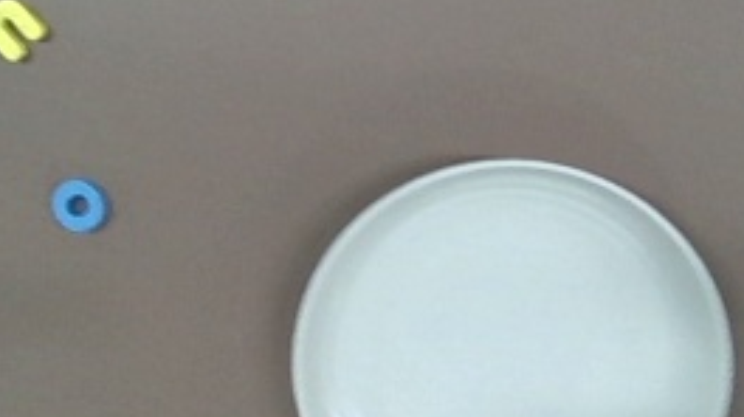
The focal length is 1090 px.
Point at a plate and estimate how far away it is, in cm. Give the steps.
Position in the image: (511, 356)
Edges: (294, 366), (731, 366)
Size in pixels = 731 - 294 = 437 px
Actual size ≈ 20.0 cm
Depth = focal length * actual size / size in pixels = 1090 * 20.0 / 437 = 49.9 cm
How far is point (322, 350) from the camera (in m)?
0.518
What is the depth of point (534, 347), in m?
0.513
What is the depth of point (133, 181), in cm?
52.5
